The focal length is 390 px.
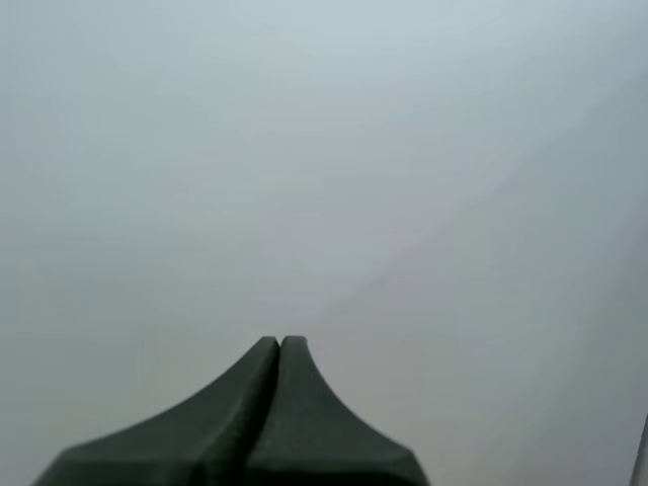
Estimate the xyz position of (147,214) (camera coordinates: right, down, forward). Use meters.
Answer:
(-0.148, -0.027, 0.323)

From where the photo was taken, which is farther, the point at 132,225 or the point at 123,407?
the point at 123,407

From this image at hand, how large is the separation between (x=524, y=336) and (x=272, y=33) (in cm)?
36.5

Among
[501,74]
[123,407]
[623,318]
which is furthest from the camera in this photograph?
[623,318]

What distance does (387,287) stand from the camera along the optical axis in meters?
0.364

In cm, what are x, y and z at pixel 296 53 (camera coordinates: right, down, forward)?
(-2.4, -15.4, 31.0)

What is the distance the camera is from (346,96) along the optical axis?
32.2cm

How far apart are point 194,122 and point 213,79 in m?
0.036

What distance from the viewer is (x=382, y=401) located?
1.290 ft

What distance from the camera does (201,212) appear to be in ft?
1.077

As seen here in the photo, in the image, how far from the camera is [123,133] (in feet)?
1.007

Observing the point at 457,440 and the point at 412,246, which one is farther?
the point at 457,440

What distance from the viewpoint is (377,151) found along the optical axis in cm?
33.5

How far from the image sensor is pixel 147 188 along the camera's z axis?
0.319m

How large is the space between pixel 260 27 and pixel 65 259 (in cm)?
24.6

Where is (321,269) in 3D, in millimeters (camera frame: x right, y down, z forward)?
(-5, 20, 353)

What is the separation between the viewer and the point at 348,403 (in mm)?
389

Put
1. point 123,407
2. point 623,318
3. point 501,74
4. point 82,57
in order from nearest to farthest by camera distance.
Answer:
point 82,57, point 501,74, point 123,407, point 623,318

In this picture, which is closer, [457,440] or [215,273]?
[215,273]

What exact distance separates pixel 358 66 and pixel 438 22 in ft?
0.247

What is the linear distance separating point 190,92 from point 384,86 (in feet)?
0.511

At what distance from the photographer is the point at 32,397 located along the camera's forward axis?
34.7cm

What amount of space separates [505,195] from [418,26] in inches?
6.49
